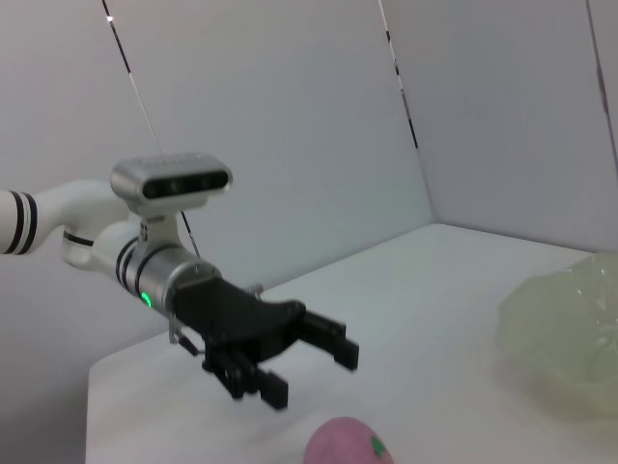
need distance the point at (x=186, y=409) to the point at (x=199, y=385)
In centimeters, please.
Looks like 5.2 cm.
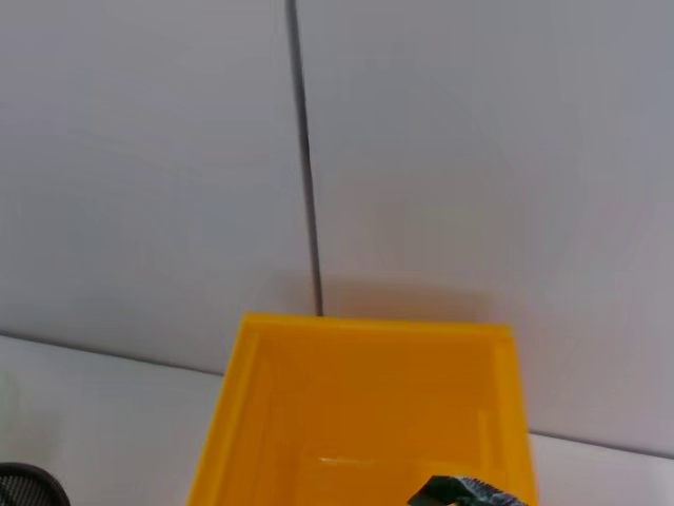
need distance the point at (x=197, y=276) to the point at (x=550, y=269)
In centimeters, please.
Looks like 21.4 cm.
